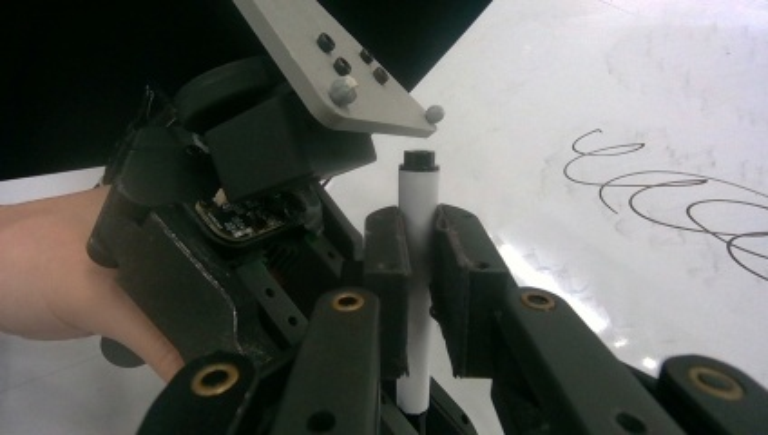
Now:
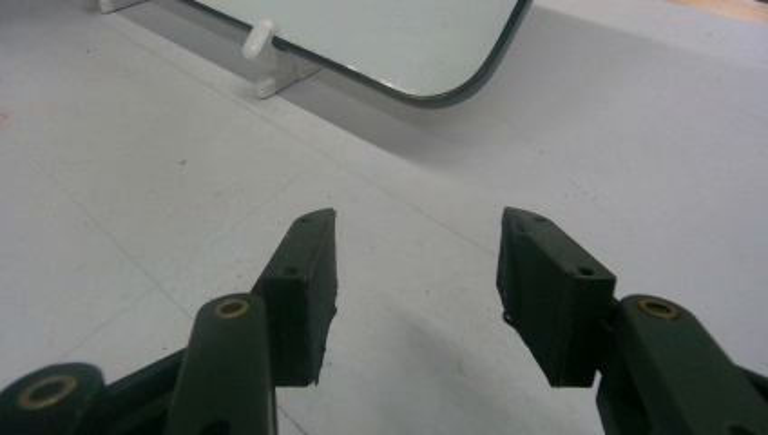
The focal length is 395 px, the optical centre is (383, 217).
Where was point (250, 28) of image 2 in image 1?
out of view
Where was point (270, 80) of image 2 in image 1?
out of view
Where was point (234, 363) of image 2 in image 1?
on the gripper
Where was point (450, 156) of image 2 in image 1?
out of view
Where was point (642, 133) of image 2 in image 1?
out of view
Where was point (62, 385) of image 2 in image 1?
on the gripper
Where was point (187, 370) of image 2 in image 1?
on the gripper
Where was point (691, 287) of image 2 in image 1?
out of view
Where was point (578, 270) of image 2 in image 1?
on the gripper
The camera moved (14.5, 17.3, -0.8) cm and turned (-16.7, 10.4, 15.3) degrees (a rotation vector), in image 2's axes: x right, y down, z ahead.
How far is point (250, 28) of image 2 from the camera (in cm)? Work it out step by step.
Same point in image 1: out of view, so can't triangulate
Estimated depth: about 21.4 cm
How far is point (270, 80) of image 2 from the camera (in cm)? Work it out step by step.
Same point in image 1: out of view, so can't triangulate
Estimated depth: about 22.1 cm
